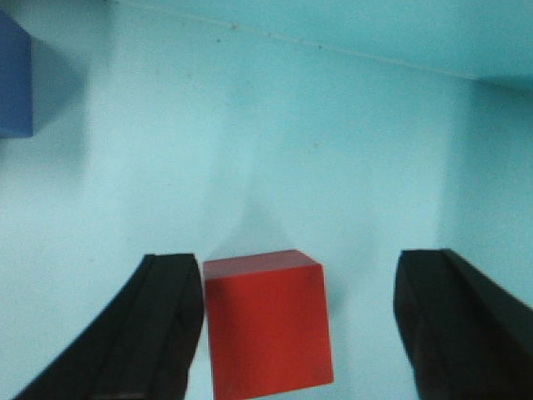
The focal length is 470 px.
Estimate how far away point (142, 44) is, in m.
0.17
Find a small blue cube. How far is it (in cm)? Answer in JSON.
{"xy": [9, 42], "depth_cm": 14.0}
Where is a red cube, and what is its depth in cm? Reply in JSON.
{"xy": [266, 300], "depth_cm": 14.0}
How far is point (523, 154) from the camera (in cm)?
20.2
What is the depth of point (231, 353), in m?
0.14
